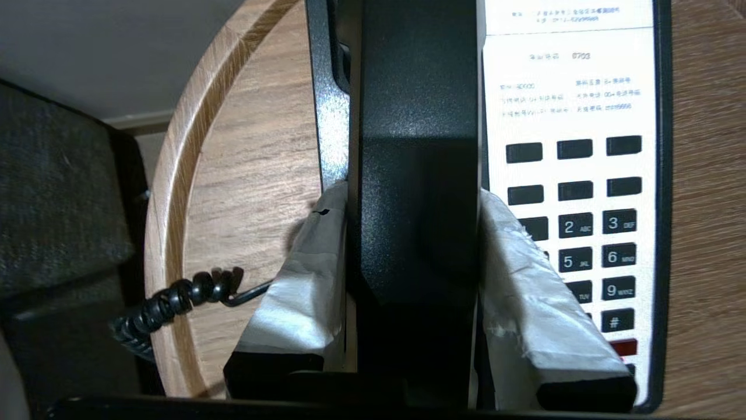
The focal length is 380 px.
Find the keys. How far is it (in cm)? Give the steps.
Pixel: (589, 228)
Opposite edges: (558, 226), (592, 224)
Apparent size = sqrt((592 - 558)**2 + (226 - 224)**2) = 34 px
Physical size ~ 1.7 cm
Depth = focal length * physical size / apparent size = 380 * 1.7 / 34 = 19.0 cm
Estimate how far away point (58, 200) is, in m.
0.52
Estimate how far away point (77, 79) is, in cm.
49.9
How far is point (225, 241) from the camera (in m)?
0.20
